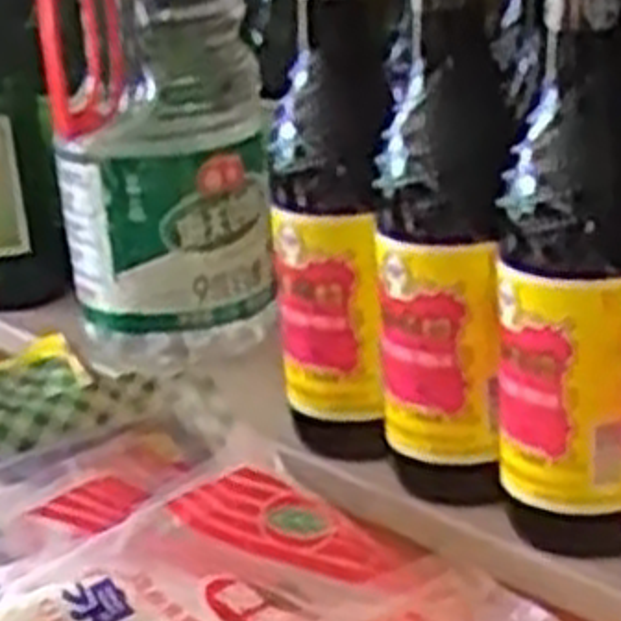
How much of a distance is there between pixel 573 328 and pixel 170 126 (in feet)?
1.11

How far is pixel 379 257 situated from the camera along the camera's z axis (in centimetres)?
61.2

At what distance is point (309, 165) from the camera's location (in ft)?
2.17

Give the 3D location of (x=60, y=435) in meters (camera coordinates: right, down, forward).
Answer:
(-0.105, 0.053, 0.604)

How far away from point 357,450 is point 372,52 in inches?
7.22

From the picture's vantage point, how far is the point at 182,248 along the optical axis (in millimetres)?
795

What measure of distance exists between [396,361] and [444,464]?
0.179 ft

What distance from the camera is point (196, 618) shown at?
1.572 feet

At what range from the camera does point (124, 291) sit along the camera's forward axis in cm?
79.1

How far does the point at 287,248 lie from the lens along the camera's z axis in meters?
0.66

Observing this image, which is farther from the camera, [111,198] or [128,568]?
[111,198]

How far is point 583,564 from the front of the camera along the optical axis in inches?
22.87

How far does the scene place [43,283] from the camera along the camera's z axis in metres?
0.94

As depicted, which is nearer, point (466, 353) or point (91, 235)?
point (466, 353)

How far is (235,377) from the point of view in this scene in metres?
0.83

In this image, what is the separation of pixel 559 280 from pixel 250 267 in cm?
29.0

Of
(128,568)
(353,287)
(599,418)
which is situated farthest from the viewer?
(353,287)

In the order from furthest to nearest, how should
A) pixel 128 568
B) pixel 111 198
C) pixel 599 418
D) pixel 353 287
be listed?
pixel 111 198
pixel 353 287
pixel 599 418
pixel 128 568

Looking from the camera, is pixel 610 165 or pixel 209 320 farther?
pixel 209 320

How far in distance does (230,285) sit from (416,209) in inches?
8.69

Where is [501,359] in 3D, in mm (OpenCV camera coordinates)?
(77, 20, 575)

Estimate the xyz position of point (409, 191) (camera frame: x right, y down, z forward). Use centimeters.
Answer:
(4.1, -4.9, 60.2)

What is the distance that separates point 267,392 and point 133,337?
3.27 inches
